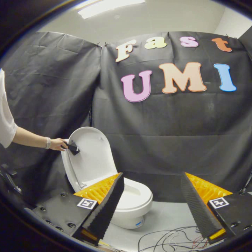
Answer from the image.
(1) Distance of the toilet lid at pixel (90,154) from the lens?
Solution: approx. 72.4 centimetres
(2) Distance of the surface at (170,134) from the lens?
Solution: approx. 81.3 centimetres
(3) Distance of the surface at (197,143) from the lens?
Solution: approx. 71.6 centimetres
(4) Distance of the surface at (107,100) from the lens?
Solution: approx. 107.5 centimetres
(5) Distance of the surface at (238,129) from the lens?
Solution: approx. 55.5 centimetres
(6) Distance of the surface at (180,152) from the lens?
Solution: approx. 77.5 centimetres
